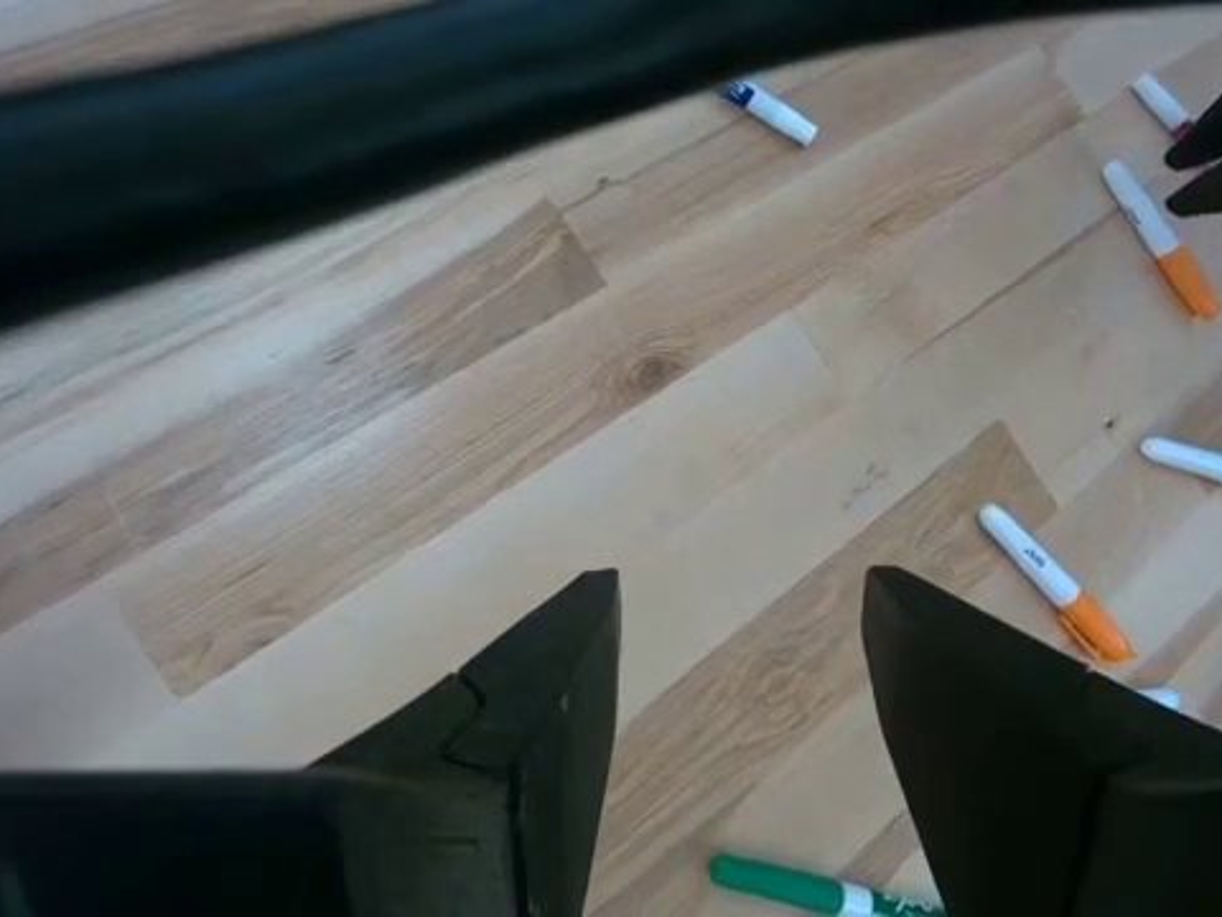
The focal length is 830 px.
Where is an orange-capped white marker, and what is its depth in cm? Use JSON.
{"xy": [1085, 620], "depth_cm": 33.0}
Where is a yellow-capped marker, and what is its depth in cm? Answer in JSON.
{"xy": [1192, 459], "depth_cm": 36.4}
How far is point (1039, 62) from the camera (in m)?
0.39
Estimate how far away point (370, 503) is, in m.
0.27
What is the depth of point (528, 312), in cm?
29.5
